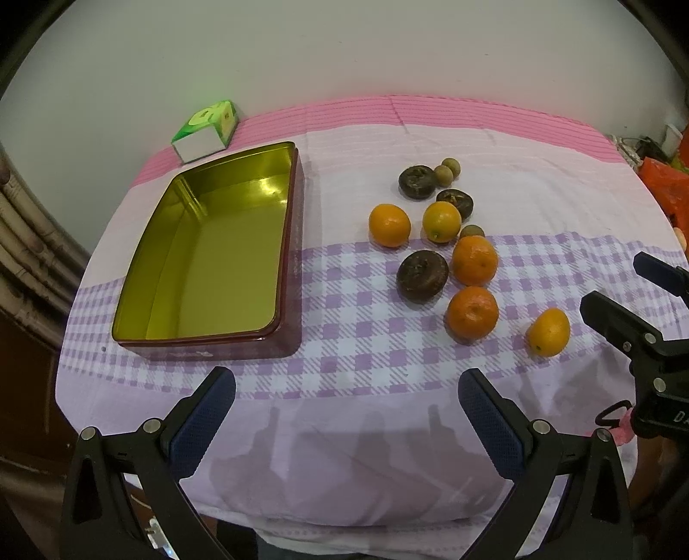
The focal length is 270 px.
The spot at (188, 415) or the empty maroon toffee tin @ (242, 343), which one's closer?
Answer: spot at (188, 415)
40 millimeters — is the spot at (492, 418) closer than that to the camera?
Answer: no
Is the spot at (558, 257) set back farther from the camera than the spot at (227, 388)?
Answer: yes
Can you estimate how far the empty maroon toffee tin @ (242, 343) is from the spot at (492, 418) (millimeters)?
Answer: 150
